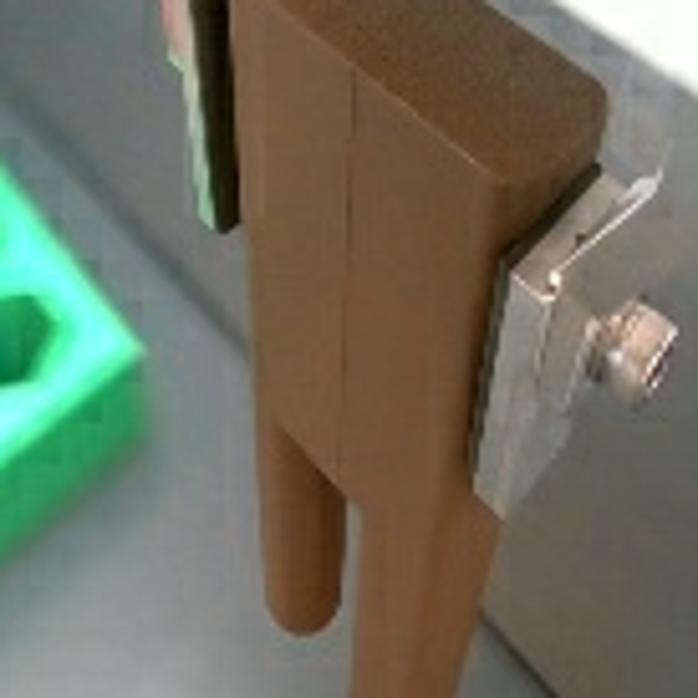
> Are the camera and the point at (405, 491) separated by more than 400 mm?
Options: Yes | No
No
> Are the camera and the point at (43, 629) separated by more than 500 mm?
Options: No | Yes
No
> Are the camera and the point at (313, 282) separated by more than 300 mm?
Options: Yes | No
No
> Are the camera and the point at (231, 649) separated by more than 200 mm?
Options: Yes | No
Yes
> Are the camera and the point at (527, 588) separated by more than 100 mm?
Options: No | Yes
Yes
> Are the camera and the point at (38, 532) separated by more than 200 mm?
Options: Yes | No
Yes
